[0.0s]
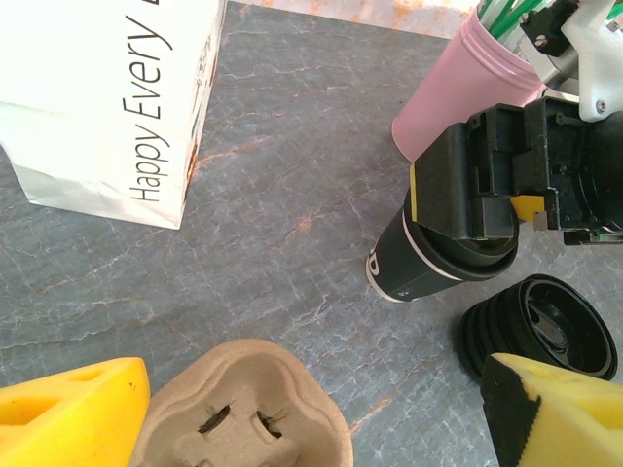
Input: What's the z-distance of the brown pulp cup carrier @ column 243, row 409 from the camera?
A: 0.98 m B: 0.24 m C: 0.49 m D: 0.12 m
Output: B
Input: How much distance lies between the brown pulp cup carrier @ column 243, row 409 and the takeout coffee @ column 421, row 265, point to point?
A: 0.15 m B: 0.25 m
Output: A
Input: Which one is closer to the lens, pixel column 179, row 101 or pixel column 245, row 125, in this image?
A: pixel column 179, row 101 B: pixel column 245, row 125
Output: A
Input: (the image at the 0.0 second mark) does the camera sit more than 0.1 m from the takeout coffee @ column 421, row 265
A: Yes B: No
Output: A
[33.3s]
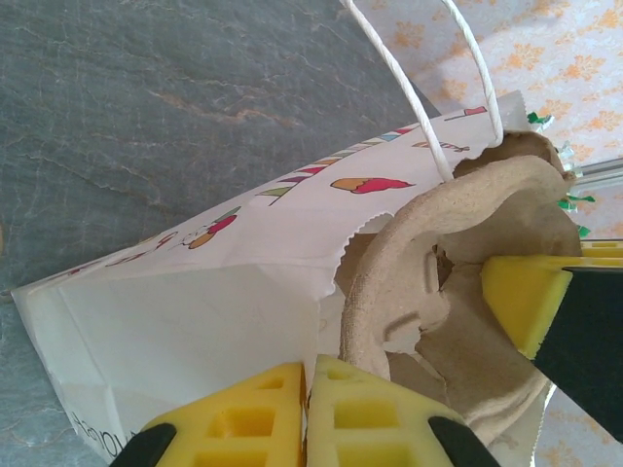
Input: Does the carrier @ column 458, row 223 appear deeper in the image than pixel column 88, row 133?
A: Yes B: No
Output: B
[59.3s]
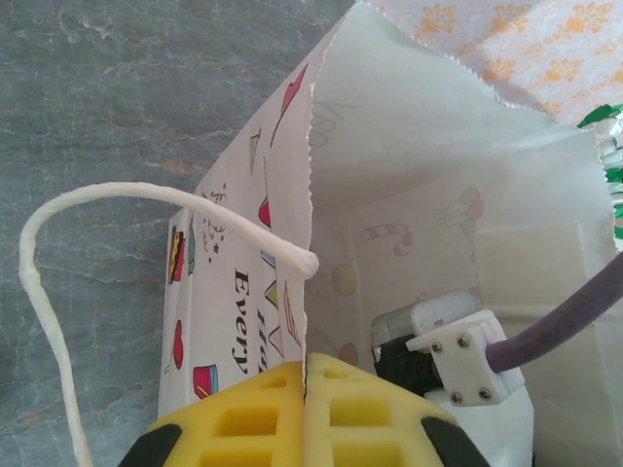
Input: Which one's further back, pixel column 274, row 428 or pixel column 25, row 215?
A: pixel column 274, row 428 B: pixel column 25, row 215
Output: B
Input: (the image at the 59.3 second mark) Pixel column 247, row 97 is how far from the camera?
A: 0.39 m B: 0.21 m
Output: A
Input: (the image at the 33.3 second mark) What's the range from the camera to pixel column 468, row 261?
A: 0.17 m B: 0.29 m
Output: A
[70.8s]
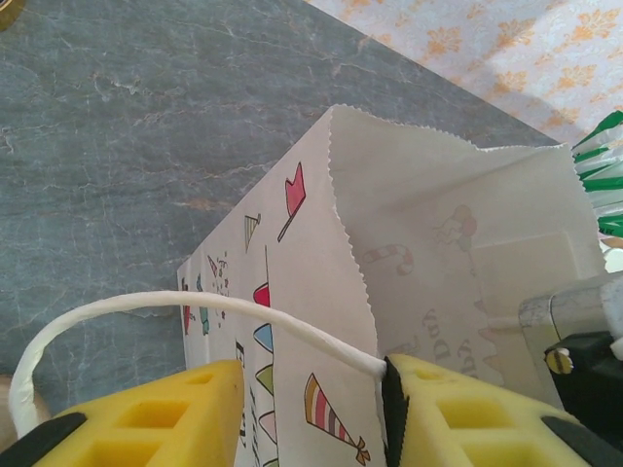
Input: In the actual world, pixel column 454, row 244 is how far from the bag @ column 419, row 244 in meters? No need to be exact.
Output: 0.02 m
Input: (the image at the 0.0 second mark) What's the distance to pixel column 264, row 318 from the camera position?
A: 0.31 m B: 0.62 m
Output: A
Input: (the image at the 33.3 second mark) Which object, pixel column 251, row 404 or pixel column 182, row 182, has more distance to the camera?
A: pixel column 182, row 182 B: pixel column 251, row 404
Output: A
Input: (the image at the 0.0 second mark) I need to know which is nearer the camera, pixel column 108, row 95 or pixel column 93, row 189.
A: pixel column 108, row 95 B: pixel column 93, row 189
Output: A
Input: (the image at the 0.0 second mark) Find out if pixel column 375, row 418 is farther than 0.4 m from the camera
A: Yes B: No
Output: B
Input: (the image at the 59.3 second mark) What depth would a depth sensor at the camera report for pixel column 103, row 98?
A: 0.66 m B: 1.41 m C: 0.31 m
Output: C
